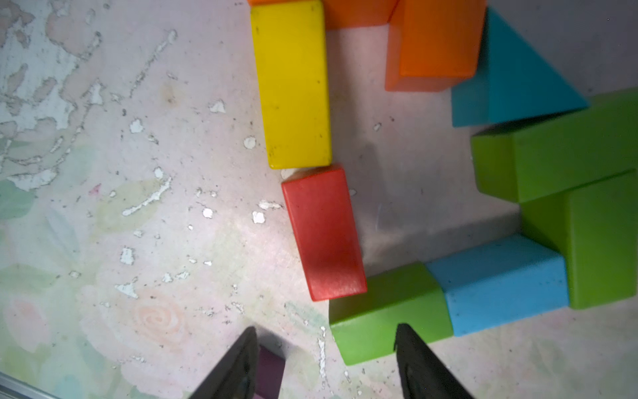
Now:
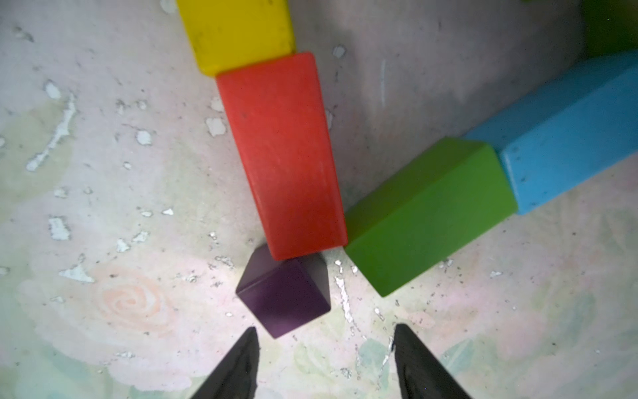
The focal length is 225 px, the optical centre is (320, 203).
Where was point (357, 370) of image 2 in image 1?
out of view
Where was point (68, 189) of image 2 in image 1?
[144, 232]
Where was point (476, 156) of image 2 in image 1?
[427, 293]
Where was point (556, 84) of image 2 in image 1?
[496, 248]
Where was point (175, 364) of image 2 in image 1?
[175, 377]
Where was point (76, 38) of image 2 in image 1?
[185, 148]
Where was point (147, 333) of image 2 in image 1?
[161, 346]
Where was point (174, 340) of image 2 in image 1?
[181, 357]
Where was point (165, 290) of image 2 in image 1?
[187, 317]
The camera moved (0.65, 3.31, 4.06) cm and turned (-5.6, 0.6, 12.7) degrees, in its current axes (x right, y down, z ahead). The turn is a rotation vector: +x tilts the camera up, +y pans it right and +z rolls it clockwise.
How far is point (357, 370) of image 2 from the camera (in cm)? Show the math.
Same point in image 1: out of view, so can't triangulate
Estimated depth ≈ 15.0 cm
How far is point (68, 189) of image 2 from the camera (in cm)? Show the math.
Same point in image 1: (144, 232)
Lens distortion: small
With the camera's turn undone = (144, 232) rotated by (5.6, -0.6, -12.7) degrees = (151, 248)
Parallax in x = 151 − 68 = 83 px
Pixels from centre = 151 − 320 = -169 px
Depth = (focal length × move right − pixels from centre × move ahead) ÷ parallax = (225 × 0.65 − (-169) × 4.06) ÷ 83 = (146.25 − (-686.14)) ÷ 83 = 832.39 ÷ 83 = 10.0 cm
